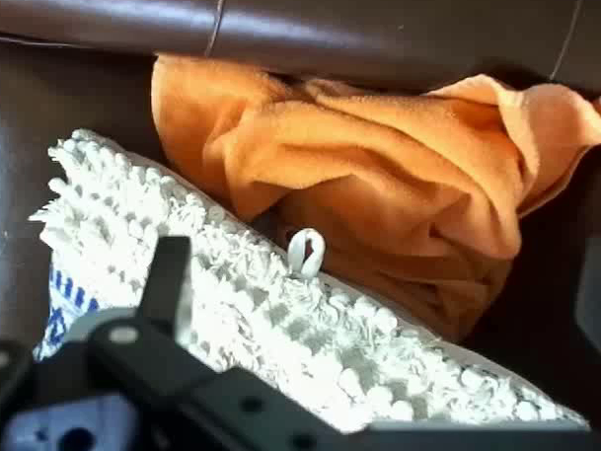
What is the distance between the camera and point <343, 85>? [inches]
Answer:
about 24.3 in
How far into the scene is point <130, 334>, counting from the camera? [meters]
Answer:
about 0.115 m
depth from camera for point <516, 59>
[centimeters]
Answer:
about 58.0 cm
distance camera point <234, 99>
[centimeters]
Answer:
about 63.9 cm
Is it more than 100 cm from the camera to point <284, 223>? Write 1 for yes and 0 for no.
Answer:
0
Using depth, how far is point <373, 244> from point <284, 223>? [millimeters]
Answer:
about 78 mm
